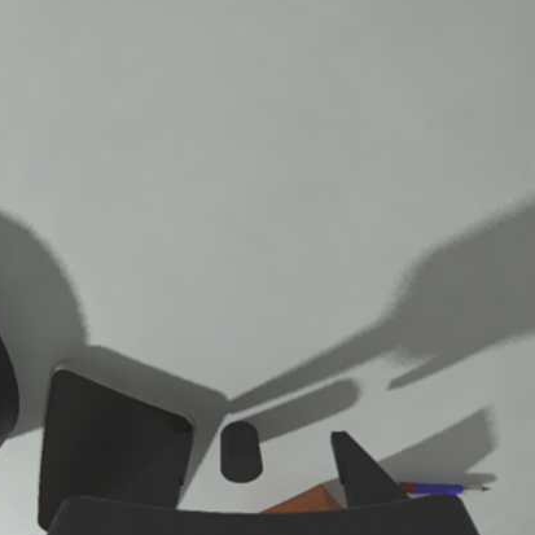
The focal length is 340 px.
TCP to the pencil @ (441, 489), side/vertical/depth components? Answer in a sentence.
Go 114 mm right, 72 mm down and 13 mm forward.

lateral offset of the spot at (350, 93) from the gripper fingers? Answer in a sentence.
It comes to 34 mm right.

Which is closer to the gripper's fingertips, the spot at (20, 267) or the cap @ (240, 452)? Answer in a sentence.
The cap @ (240, 452) is closer.

